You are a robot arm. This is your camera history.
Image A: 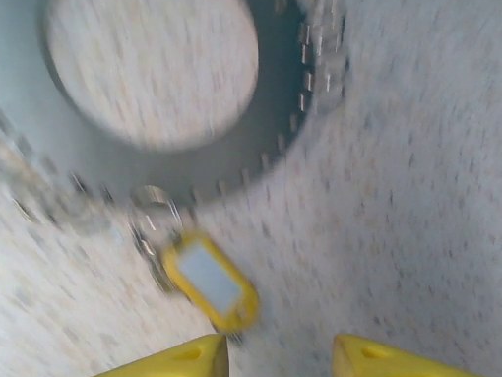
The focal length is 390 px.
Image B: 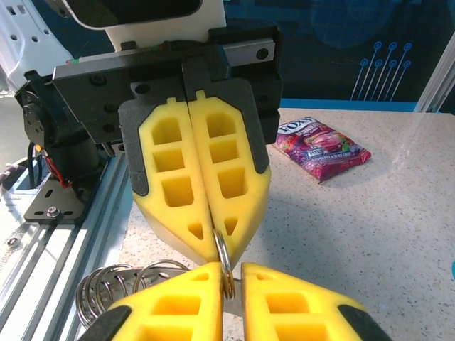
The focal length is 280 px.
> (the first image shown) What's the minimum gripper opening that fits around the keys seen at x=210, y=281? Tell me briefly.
It's about 26 mm across.
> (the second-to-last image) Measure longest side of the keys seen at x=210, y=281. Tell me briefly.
I make the keys seen at x=210, y=281 about 68 mm.
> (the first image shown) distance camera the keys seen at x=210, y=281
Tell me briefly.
164 mm, roughly.
